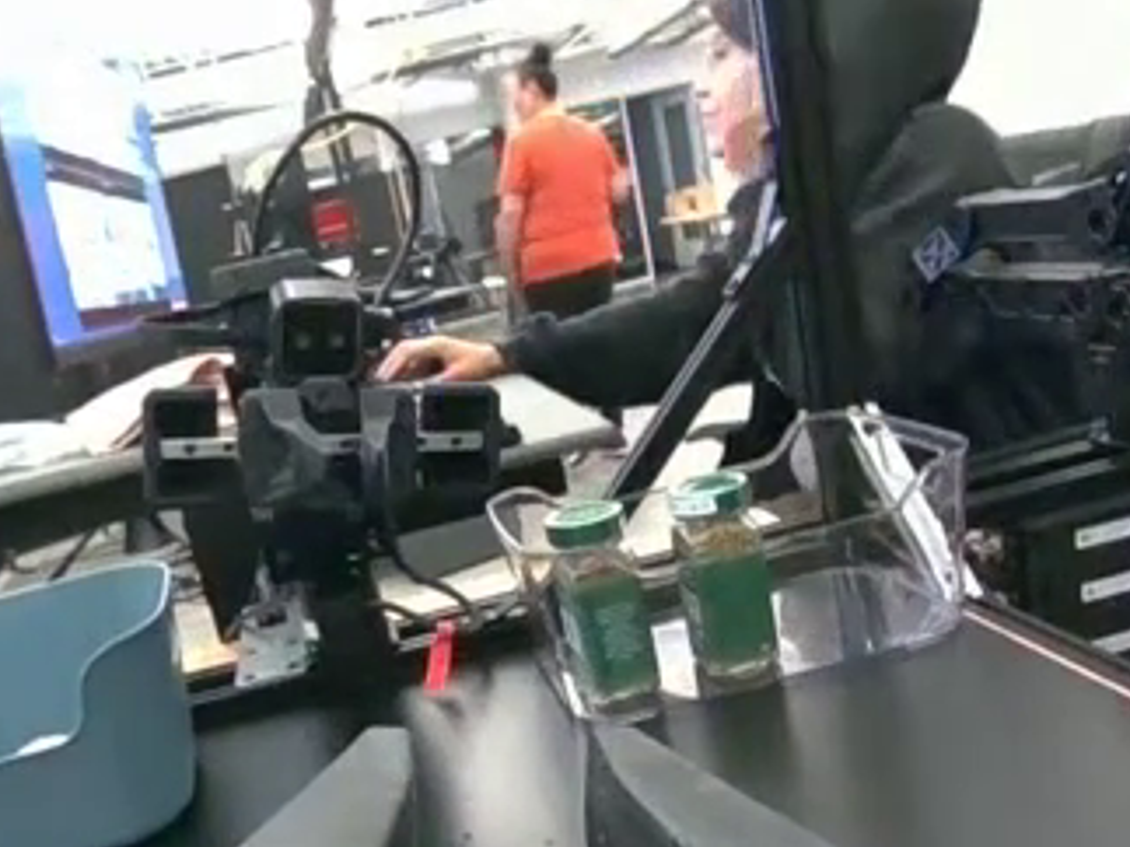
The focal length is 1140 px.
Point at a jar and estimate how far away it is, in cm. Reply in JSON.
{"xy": [592, 568], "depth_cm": 62.3}
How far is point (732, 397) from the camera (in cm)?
80.3
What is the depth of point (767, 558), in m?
0.612
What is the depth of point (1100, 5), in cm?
344.4
